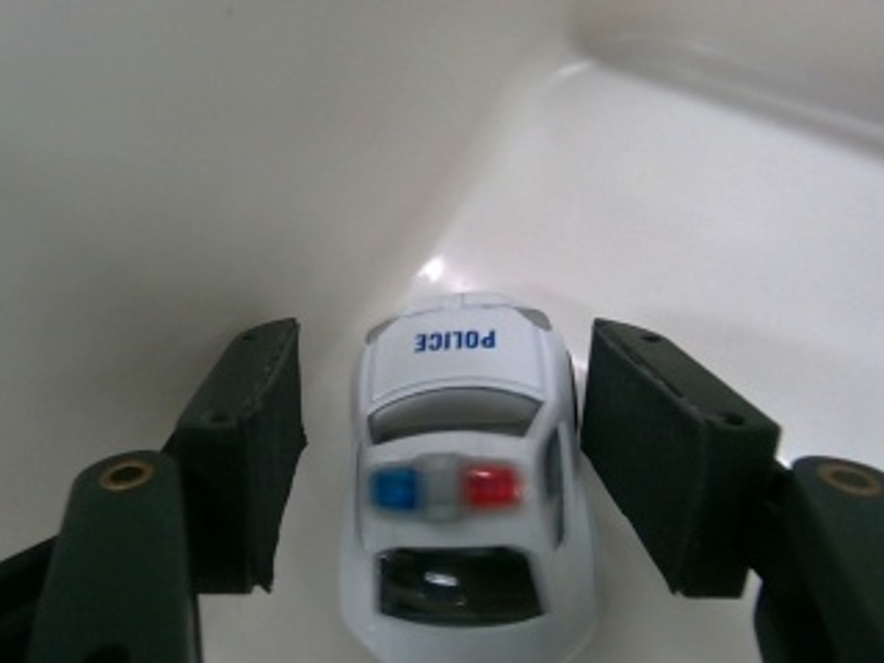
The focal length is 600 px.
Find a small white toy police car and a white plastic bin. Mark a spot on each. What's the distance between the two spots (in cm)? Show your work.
Small white toy police car: at (468, 545), depth ≈ 8.1 cm
White plastic bin: at (122, 178), depth ≈ 7.1 cm
Offset across the image ≈ 6.3 cm
Depth offset = 8.1 − 7.1 = 1.0 cm
Distance = √(offset across the image² + depth offset²) = √(6.3² + 1.0²) = 6.4 cm
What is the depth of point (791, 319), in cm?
11.4
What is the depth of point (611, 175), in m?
0.129
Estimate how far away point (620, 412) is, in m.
0.082
